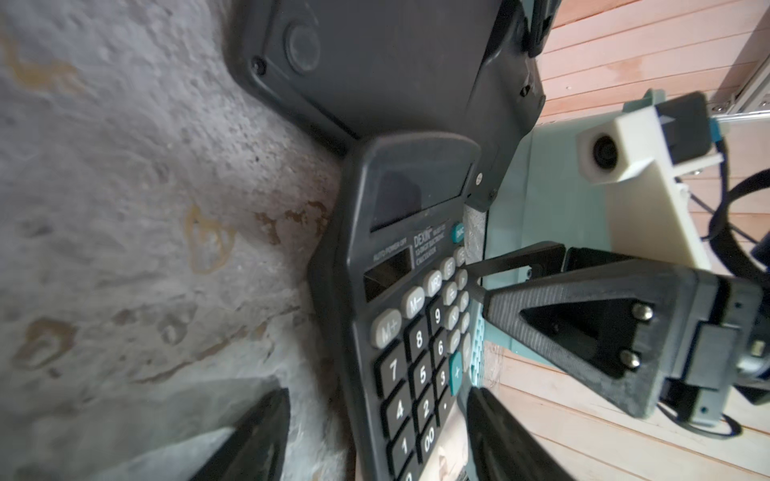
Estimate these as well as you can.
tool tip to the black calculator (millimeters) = 53
